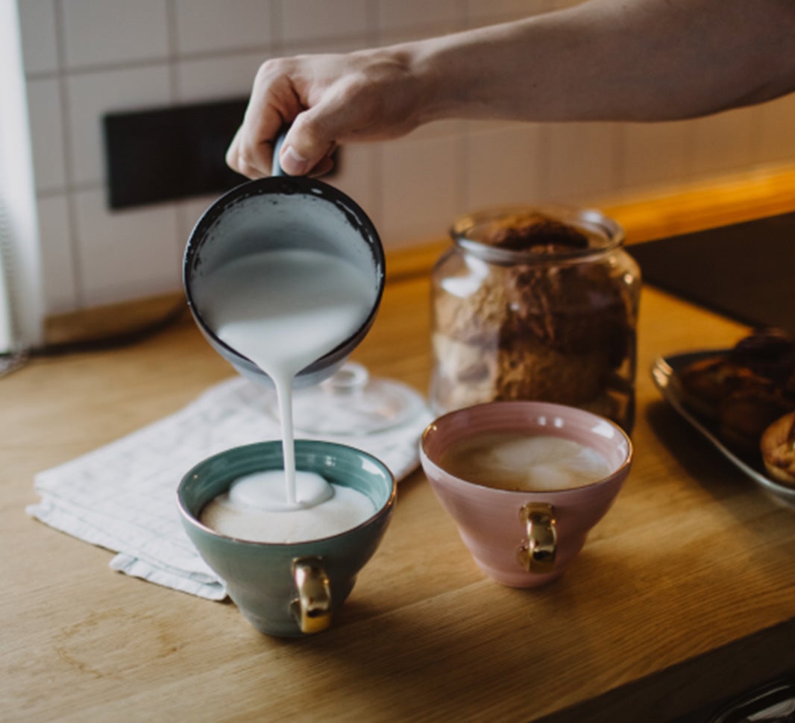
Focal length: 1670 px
Q1. The white kitchen towel at (154,472) is how far from the pink ceramic cup at (525,516) in inches? Reply in plain English.
A1. Around 10.2 inches, point to point.

Q2. Not the length, the width: how wide is the green ceramic cup at (291,566) in inches? Reply in plain English.
A2. Looks like 3.8 inches.

Q3. Can I get the width of the glass cookie jar at (537,311) in inches? Reply in plain English.
A3. 4.9 inches, roughly.

Q4. Estimate the distance from the camera to the white kitchen towel at (154,472). [inches] Reply in plain English.
A4. Estimated at 38.9 inches.

Q5. Let's figure out how wide the pink ceramic cup at (525,516) is. [inches] Reply in plain English.
A5. Around 3.8 inches across.

Q6. Which sits in front relative to the camera, the glass cookie jar at (537,311) or the green ceramic cup at (291,566)? Reply in plain English.
A6. The green ceramic cup is closest.

